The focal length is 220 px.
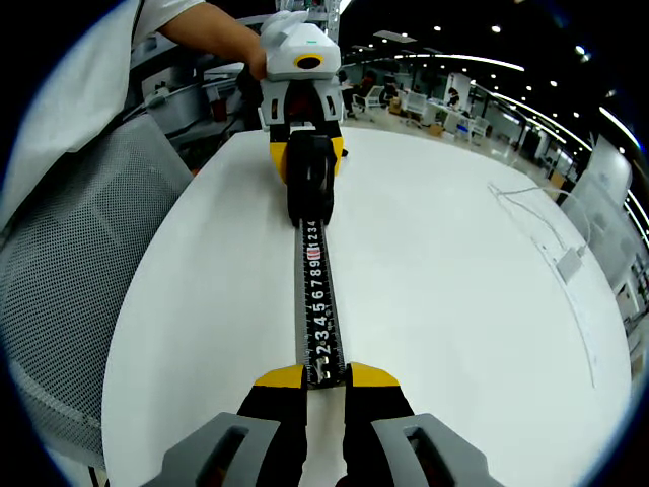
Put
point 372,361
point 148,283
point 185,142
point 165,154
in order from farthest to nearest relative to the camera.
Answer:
1. point 185,142
2. point 165,154
3. point 148,283
4. point 372,361

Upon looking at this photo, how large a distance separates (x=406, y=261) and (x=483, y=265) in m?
0.103

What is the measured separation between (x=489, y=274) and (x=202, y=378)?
28.4 centimetres

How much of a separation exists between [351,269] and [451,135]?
4.398m

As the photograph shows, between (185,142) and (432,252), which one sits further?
(185,142)

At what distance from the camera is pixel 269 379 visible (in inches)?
3.15

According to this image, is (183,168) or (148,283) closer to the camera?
(148,283)

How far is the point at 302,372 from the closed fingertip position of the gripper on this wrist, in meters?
0.039

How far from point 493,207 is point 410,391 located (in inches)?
13.59

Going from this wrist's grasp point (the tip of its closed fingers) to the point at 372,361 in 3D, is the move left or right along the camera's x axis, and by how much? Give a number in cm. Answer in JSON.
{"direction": "right", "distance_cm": 2.7}

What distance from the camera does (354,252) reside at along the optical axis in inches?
7.73

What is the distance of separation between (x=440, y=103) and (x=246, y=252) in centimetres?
490.6

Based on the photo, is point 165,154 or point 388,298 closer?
point 388,298

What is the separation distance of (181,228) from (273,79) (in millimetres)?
203

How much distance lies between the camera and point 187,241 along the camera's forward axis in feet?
0.635

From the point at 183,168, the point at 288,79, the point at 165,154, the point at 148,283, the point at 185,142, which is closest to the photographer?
the point at 148,283

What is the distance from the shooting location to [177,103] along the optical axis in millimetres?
719

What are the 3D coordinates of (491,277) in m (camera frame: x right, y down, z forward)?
(0.181, 0.021, 0.186)

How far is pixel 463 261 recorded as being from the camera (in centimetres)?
19.9

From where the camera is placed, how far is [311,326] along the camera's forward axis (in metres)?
0.133

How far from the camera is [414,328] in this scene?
0.149m

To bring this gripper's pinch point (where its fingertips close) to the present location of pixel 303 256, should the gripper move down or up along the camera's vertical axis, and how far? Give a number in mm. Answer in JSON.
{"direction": "up", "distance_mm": 63}

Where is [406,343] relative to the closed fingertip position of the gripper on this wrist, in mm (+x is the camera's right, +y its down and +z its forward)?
(54, 1, 16)

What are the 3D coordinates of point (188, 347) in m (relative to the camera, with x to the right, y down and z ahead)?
(-0.102, 0.066, 0.125)

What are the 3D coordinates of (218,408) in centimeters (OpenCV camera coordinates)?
(-7.0, 9.7, 10.1)

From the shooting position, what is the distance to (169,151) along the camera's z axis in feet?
0.837

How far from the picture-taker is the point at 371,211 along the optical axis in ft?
0.786
